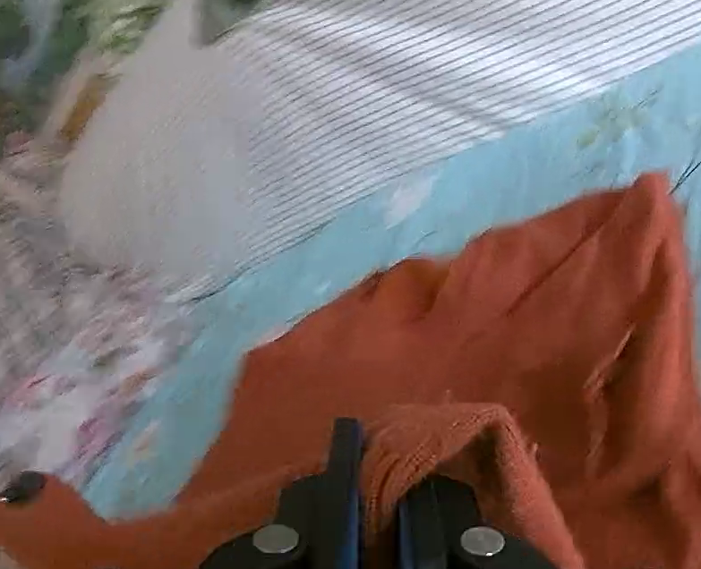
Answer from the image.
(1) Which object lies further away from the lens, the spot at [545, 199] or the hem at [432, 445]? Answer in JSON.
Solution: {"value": "spot at [545, 199]"}
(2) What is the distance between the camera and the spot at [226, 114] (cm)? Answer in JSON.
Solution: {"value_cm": 63.6}
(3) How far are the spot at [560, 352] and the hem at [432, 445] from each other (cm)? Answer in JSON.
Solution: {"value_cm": 23.6}
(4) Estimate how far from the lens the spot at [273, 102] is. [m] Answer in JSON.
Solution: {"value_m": 0.606}
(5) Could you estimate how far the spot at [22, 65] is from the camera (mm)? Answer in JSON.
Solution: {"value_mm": 997}
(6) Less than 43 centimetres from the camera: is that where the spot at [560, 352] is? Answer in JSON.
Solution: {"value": true}
